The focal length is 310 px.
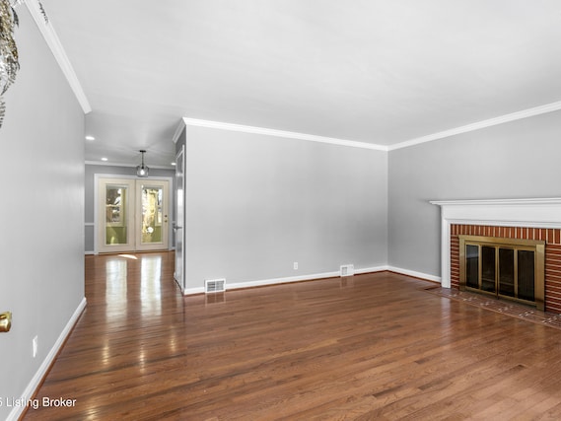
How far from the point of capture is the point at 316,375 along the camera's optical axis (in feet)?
7.62

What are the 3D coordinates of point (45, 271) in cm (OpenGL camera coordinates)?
(-180, -47, -236)

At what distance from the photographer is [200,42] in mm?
2474

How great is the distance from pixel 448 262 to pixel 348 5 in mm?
4328

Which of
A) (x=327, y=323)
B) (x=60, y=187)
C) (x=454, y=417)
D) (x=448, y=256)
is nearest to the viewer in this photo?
(x=454, y=417)

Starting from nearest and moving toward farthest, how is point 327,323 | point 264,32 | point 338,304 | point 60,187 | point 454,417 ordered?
point 454,417, point 264,32, point 60,187, point 327,323, point 338,304

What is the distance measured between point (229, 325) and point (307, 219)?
2.55 metres

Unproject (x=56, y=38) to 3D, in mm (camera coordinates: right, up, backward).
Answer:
(-1742, 1335, -2394)

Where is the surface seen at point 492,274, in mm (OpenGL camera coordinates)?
(3085, -934, -4442)

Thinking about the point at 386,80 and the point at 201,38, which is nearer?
the point at 201,38

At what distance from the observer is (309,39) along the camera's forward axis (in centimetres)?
243

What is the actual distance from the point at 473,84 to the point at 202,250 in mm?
3971

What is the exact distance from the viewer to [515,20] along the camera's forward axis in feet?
7.09

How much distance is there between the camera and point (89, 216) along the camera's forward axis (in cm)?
853

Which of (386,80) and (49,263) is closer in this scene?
(49,263)

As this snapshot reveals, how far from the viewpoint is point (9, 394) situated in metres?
1.72

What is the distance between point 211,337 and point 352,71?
2.94 metres

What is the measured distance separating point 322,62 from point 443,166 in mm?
3395

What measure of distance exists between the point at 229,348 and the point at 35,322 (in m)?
1.47

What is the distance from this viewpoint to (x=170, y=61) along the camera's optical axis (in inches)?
110

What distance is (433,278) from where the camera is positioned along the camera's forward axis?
5.31 m

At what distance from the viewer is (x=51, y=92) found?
8.23 ft

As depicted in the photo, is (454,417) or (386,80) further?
(386,80)
